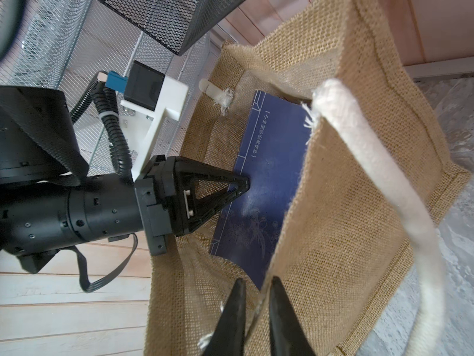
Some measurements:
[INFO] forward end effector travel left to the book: 4.7 inches.
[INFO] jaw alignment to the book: Right by 0.3 inches; up by 0.5 inches.
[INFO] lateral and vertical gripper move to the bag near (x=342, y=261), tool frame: Right by 2.6 inches; down by 1.6 inches.
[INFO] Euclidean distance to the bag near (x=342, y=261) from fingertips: 3.7 inches.
